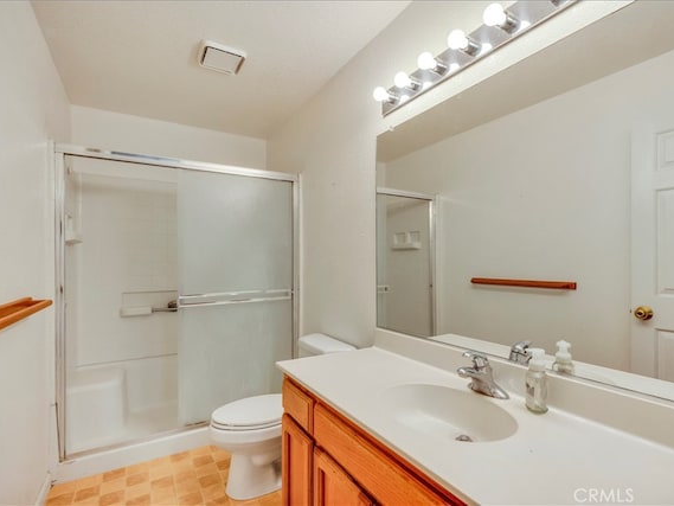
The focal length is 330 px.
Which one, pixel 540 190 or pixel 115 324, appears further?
pixel 115 324

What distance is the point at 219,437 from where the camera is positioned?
1608mm

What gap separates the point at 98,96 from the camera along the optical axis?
229 centimetres

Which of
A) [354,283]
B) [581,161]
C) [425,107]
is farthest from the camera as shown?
[354,283]

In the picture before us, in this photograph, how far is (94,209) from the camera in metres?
2.54

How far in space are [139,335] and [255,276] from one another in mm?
1167

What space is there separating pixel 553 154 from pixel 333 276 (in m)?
1.32

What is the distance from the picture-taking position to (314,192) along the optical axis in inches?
89.3

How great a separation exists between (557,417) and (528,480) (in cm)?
34

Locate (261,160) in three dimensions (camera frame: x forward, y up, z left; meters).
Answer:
(3.14, 0.86, 0.71)

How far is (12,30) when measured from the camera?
1232 millimetres

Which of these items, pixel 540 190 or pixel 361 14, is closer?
pixel 540 190

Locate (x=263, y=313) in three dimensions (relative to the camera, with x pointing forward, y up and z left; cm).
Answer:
(235, -42, 52)

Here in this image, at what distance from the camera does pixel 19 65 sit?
1307 millimetres

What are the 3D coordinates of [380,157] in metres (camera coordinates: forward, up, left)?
(1.63, 0.47, -0.21)

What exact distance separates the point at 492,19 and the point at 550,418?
1.19 meters

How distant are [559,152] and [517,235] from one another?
276mm

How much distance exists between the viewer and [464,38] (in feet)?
3.85

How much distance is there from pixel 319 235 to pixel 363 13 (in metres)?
1.21

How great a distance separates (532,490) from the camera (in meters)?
0.59

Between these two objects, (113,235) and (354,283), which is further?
(113,235)

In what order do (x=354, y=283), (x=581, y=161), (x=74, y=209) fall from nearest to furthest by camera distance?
(x=581, y=161)
(x=354, y=283)
(x=74, y=209)

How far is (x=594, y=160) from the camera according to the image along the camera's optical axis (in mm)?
916
